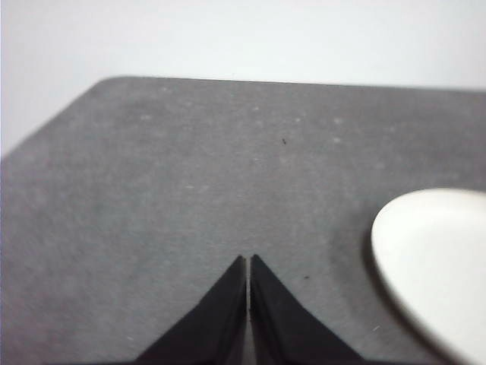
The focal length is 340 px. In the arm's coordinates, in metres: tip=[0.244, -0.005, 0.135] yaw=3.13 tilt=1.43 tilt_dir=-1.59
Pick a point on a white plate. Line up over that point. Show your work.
White plate: at (429, 232)
Spot straight below the gripper: below the image
Gap right in the image: about 0.172 m
Gap up in the image: about 0.164 m
Image right, in the arm's axes = (cos(yaw), sin(yaw)) = (cos(3.13), sin(3.13)) = (-1.000, 0.012)
Image up, in the arm's axes = (-sin(yaw), cos(yaw)) = (-0.012, -1.000)
Move = gap right * image right + gap up * image up = 0.172 * (-1.000, 0.012) + 0.164 * (-0.012, -1.000) = (-0.174, -0.162) m
Goal = tip + move = (0.244, -0.005) + (-0.174, -0.162) = (0.070, -0.167) m
Length of the move = sqrt((-0.174)^2 + (-0.162)^2) = 0.238 m
Lined up before the move (within 0.02 m)? 0.238 >= 0.02, so no
